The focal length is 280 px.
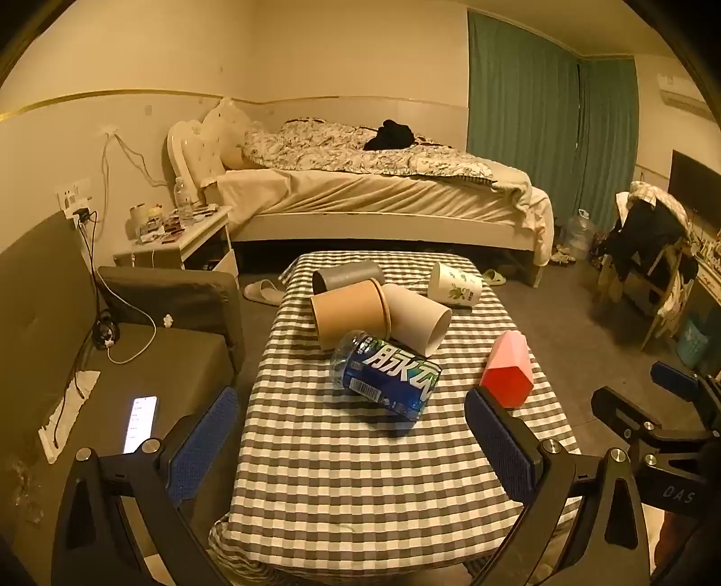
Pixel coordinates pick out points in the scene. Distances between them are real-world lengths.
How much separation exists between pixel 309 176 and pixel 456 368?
1.174 meters

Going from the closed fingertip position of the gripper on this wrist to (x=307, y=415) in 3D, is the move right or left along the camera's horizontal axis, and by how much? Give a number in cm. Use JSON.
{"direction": "left", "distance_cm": 4.6}

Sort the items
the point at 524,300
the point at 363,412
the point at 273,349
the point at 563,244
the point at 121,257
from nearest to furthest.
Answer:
the point at 363,412 → the point at 273,349 → the point at 121,257 → the point at 524,300 → the point at 563,244

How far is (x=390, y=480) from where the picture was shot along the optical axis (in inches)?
8.79

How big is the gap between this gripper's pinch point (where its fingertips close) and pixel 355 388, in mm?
153

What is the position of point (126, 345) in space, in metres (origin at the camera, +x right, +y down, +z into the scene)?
(-0.657, 0.107, 0.614)

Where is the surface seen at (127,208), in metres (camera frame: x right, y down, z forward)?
(-0.958, -0.435, 0.849)

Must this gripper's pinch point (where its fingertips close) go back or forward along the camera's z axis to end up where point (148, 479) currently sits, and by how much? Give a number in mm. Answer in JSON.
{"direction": "back", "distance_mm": 83}

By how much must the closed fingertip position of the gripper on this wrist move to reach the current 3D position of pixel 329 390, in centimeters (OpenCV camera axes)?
(-2.4, 5.9, 18.3)

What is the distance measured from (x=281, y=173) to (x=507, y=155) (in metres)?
2.446

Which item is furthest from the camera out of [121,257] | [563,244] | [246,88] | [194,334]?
[563,244]

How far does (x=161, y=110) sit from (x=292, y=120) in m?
1.104

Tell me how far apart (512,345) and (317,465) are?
0.256 meters

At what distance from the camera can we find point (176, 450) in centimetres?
6.2

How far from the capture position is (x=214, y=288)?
2.142ft

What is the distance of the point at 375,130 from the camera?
5.552 ft

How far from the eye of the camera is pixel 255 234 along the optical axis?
131.3 centimetres

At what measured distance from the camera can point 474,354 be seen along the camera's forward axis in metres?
0.355

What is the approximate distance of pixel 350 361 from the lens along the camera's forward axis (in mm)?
274

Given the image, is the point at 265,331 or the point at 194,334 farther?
the point at 265,331

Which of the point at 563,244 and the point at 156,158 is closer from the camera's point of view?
the point at 156,158

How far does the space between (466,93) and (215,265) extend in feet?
8.768

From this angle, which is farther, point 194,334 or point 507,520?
point 194,334

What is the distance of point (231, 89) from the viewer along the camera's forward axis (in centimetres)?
149.5

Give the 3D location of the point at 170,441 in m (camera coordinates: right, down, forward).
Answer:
(-0.055, 0.041, 0.065)

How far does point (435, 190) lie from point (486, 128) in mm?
1852

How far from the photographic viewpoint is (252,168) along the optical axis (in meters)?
1.369
